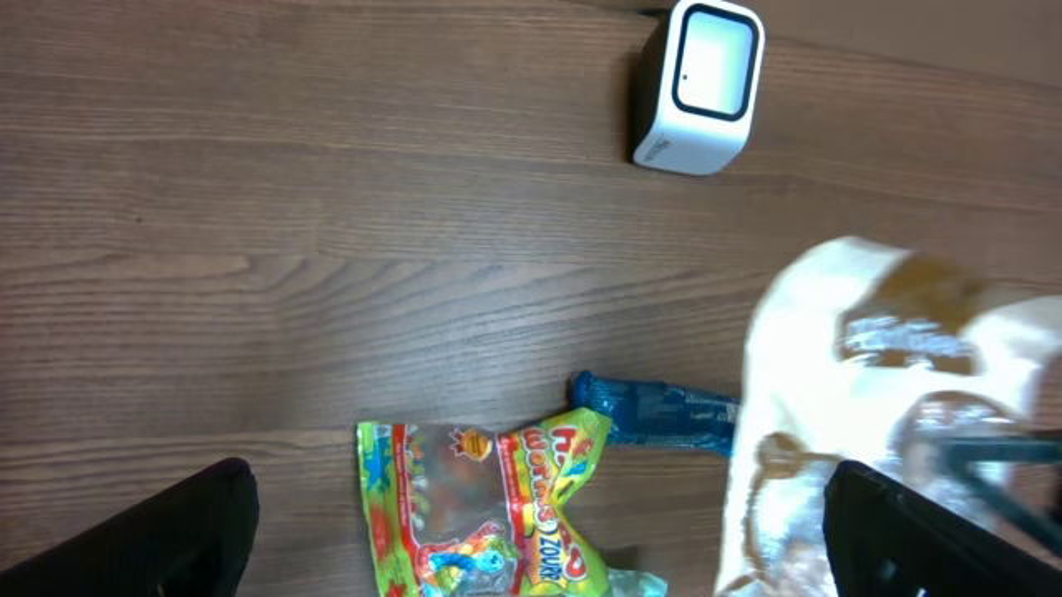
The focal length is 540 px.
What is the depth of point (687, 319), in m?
0.479
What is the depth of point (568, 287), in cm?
45.3
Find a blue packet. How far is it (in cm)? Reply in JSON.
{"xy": [666, 415], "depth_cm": 42.1}
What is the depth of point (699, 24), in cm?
43.0
